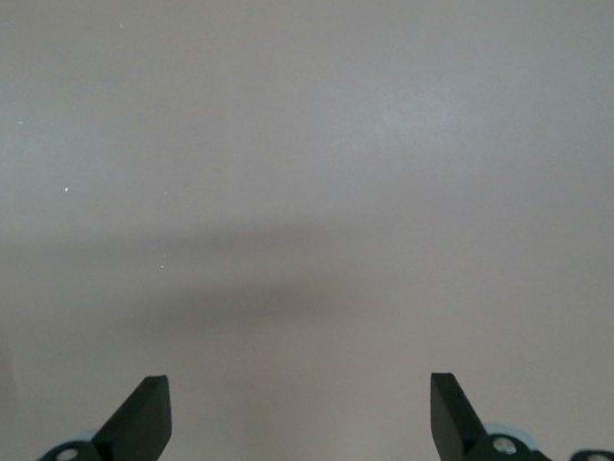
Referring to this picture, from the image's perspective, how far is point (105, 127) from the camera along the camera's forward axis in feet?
1.888

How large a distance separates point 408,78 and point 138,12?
0.345 meters

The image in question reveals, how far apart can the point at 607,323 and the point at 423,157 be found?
13.10 inches

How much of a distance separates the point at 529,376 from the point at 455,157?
31.5 cm

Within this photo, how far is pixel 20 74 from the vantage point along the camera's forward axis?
0.573m

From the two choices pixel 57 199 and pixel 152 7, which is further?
pixel 57 199

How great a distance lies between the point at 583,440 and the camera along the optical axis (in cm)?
59.5

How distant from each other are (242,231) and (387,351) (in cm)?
25.1

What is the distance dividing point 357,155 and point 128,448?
1.557 ft

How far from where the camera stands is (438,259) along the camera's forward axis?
1.873ft

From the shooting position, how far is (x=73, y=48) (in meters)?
0.563

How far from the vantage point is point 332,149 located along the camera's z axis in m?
0.558

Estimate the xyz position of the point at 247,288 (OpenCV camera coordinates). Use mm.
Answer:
(-78, 77, 596)

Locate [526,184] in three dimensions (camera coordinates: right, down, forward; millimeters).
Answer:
(280, -58, 547)

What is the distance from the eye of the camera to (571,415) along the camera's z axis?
0.591m

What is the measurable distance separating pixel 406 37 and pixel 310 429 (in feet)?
1.759

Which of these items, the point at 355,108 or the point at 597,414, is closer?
the point at 355,108

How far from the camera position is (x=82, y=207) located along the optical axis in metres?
0.595

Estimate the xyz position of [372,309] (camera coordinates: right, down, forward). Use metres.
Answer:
(0.087, 0.105, 0.588)

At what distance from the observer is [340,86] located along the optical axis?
1.789ft

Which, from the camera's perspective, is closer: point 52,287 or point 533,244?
point 533,244
